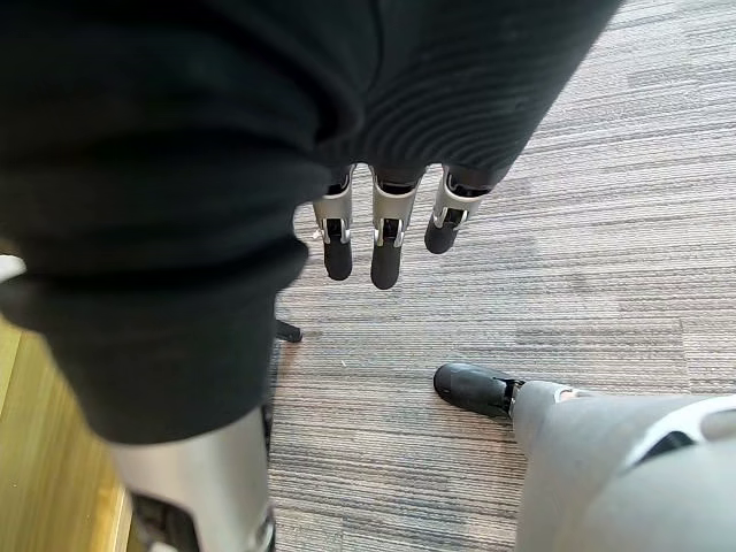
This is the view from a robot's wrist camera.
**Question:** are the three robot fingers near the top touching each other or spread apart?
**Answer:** spread apart

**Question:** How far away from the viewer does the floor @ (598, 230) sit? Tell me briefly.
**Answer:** Relative to the camera, the floor @ (598, 230) sits at a depth of 51.3cm.

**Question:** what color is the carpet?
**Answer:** the carpet is mostly grey.

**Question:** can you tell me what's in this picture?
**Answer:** it's a view down past a dark covering with silver and black robot fingers poking out, over a streaky carpet, with a light grey robotic part at the lower right and a yellowish wooden surface at the left.

